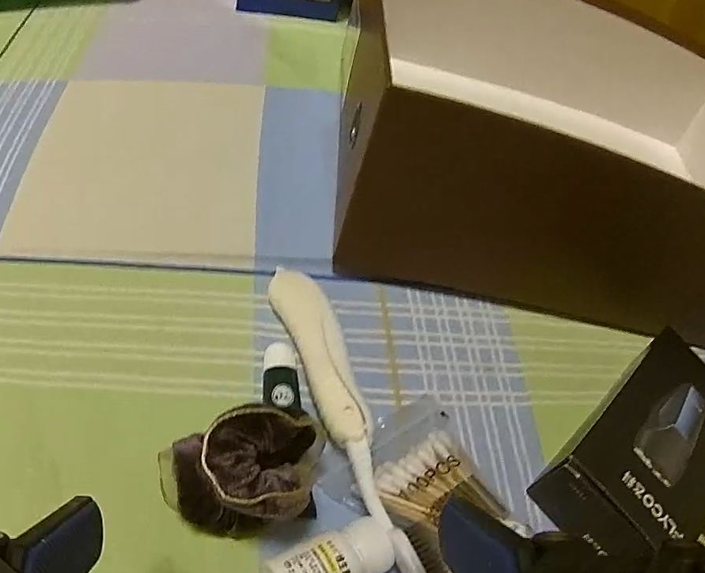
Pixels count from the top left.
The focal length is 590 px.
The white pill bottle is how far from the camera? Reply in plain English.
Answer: The white pill bottle has a depth from the camera of 20.0 centimetres.
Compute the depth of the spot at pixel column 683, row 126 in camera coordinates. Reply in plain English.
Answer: The camera is separated from the spot at pixel column 683, row 126 by 49.8 centimetres.
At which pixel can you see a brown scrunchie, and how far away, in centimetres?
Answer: column 244, row 469, 19.7 centimetres
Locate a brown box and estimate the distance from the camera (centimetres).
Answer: column 553, row 204, 27.7 centimetres
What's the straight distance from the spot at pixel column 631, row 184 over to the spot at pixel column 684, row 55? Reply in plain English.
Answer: The vector from the spot at pixel column 631, row 184 to the spot at pixel column 684, row 55 has a length of 29.2 centimetres.
